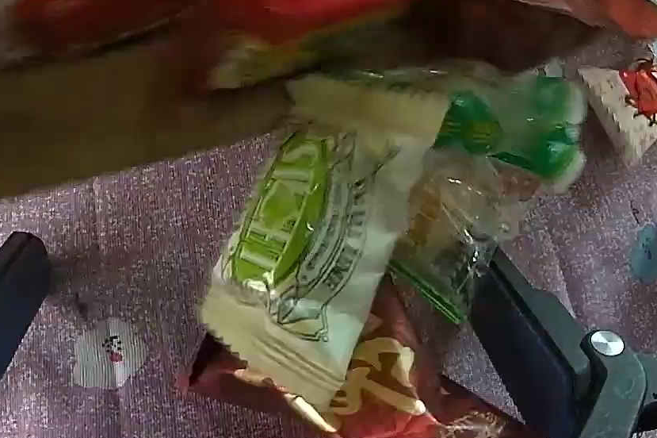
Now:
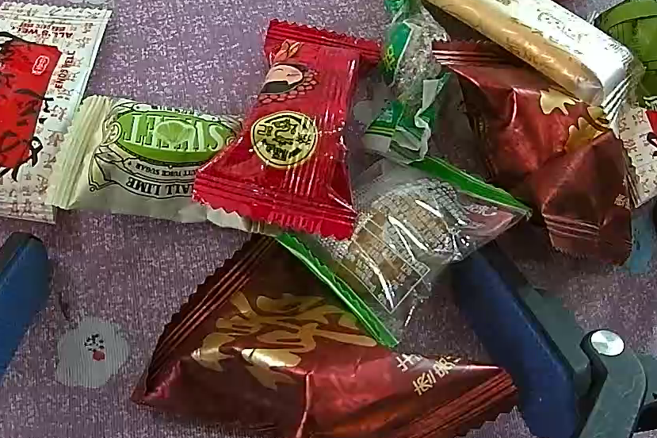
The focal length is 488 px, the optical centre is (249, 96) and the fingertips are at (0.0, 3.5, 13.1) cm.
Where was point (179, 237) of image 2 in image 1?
[200, 239]
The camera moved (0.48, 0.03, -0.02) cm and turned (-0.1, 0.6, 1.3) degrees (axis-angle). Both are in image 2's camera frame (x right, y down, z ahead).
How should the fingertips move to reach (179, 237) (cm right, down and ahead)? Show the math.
Same point in image 1: (200, 239)
Lens distortion: small
Corrected for the turn = (200, 239) rotated by (0.1, -0.6, -1.3) degrees = (198, 239)
Disparity in x = 198 - 179 = 19 px
Pixels from centre = 198 - 249 = -51 px
Depth = (focal length × move right - pixels from centre × move ahead) / disparity = (488 × 0.48 - (-51) × (-0.02)) / 19 = (234.24 - 1.02) / 19 = 233.22 / 19 = 12.3 cm
Right of the camera ≈ -1.8 cm
Down from the camera ≈ 3.7 cm
From the fingertips = (right, down, depth) - fingertips = (-1.8, 3.7, 12.3) - (0.0, 3.5, 13.1) = (-1.8, 0.2, -0.8) cm
Between the fingers? yes
